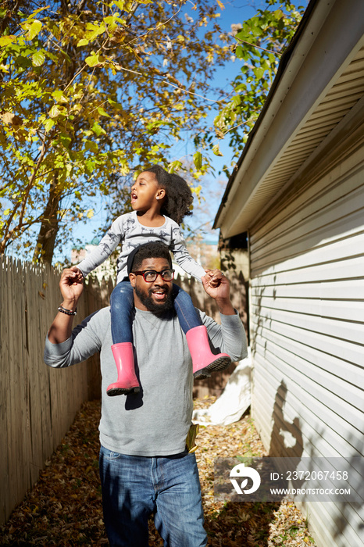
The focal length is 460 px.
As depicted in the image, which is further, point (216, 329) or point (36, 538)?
point (36, 538)

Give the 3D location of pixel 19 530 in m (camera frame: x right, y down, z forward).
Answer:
(-1.35, 2.14, 3.79)

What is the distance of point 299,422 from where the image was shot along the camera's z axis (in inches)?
168

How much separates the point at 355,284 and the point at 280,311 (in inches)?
101

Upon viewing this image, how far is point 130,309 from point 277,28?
4.95 metres

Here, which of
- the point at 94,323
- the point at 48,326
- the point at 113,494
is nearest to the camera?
the point at 113,494

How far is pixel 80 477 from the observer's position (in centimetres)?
513

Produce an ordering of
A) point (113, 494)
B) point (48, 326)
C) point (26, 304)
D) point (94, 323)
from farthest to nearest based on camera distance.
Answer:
point (48, 326)
point (26, 304)
point (94, 323)
point (113, 494)

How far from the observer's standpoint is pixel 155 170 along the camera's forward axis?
3.24 m

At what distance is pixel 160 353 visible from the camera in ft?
7.97

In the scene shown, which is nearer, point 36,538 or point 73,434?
point 36,538

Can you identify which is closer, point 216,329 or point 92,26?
point 216,329

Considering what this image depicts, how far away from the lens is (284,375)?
504 cm

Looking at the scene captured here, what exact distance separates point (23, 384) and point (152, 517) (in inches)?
71.0

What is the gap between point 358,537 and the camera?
273 centimetres

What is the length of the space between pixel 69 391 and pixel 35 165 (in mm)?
3441

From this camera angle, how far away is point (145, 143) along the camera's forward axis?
7453 mm

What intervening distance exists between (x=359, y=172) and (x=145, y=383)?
175 centimetres

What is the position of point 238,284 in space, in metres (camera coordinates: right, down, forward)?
(1.09, 0.20, 8.82)

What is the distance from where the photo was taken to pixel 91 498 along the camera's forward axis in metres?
4.68

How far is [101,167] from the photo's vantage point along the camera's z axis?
208 inches

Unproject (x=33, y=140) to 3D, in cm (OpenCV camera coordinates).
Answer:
(-160, -143, 491)

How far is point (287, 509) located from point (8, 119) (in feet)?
14.4
